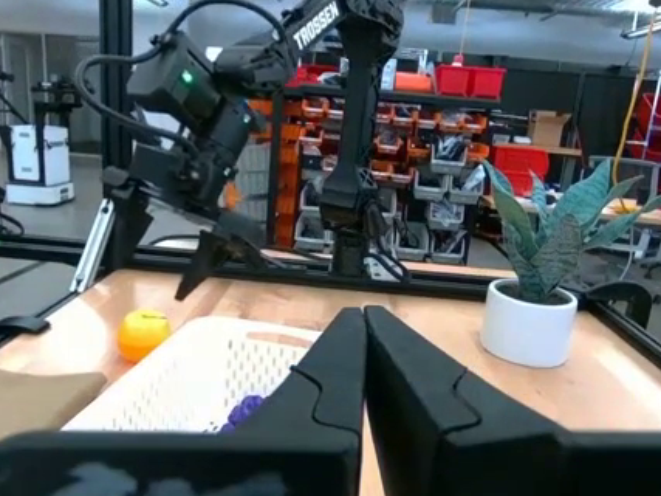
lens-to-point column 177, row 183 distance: 48 cm
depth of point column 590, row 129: 380 cm
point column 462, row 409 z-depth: 6 cm
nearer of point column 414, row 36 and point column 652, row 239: point column 652, row 239
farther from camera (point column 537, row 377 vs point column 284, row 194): point column 284, row 194
